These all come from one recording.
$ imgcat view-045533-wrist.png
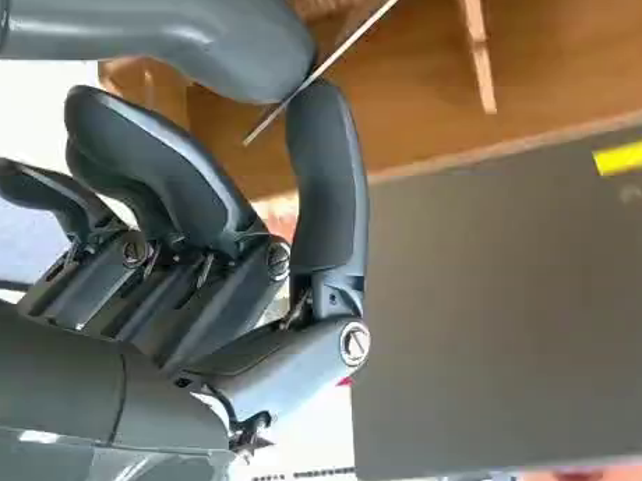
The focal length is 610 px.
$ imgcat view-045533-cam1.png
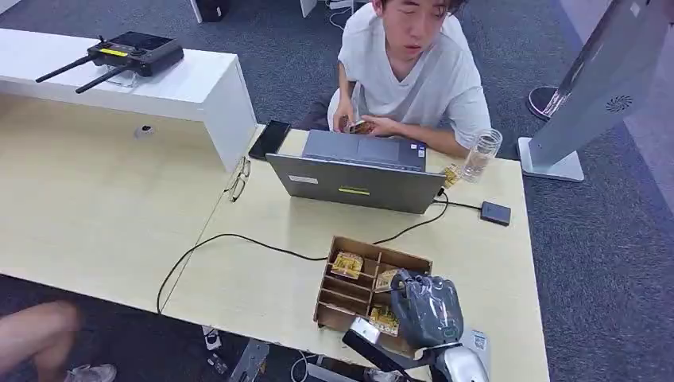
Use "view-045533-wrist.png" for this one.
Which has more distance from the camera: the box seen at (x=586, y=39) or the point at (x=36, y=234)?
point at (x=36, y=234)
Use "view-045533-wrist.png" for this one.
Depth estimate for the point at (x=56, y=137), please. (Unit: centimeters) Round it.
43
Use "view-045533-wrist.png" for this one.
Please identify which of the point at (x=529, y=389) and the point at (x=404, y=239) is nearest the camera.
point at (x=529, y=389)
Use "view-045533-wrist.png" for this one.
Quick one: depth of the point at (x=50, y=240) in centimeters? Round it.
297
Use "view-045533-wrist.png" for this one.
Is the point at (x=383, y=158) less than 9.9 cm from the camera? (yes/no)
No.
